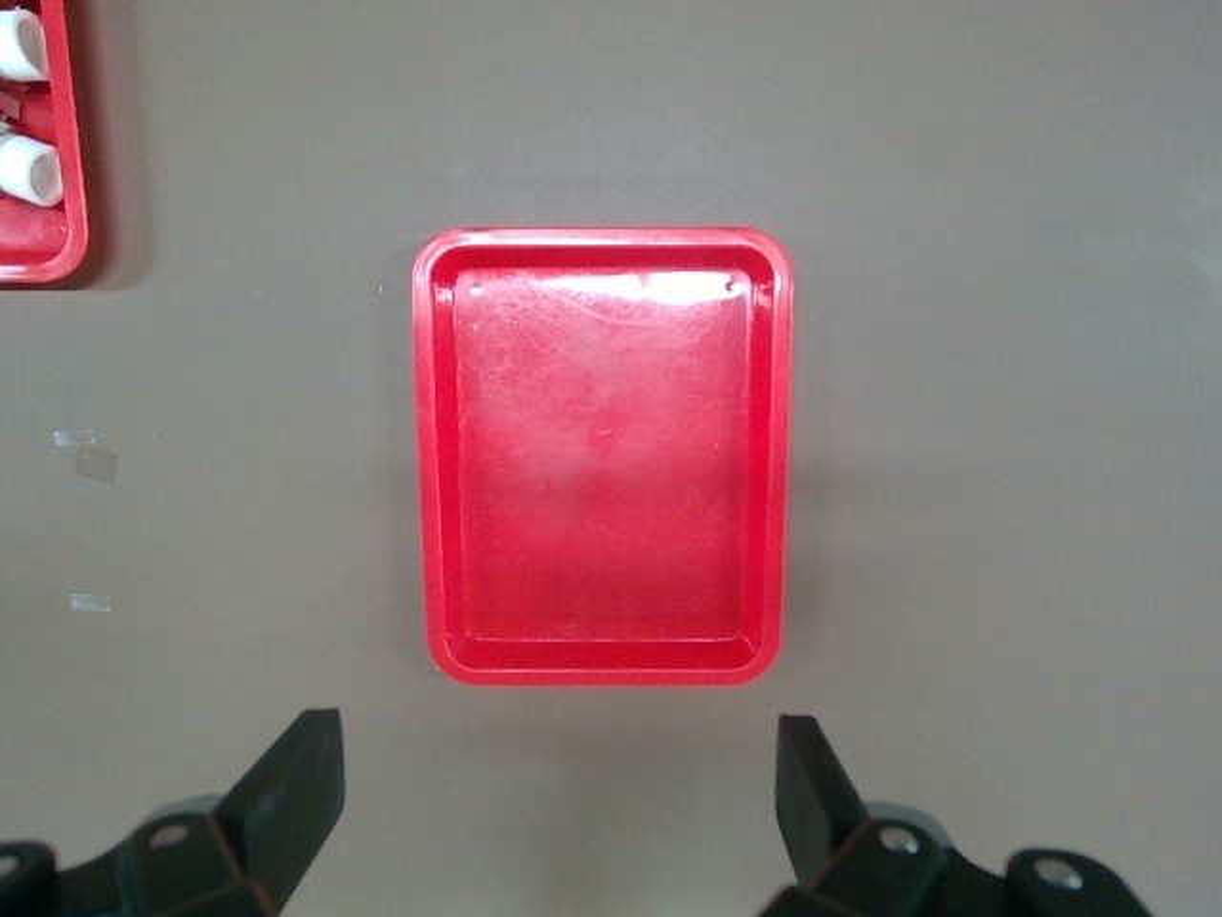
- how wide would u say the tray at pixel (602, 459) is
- Roughly 27 centimeters
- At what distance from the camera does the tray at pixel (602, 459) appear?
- Roughly 56 centimeters
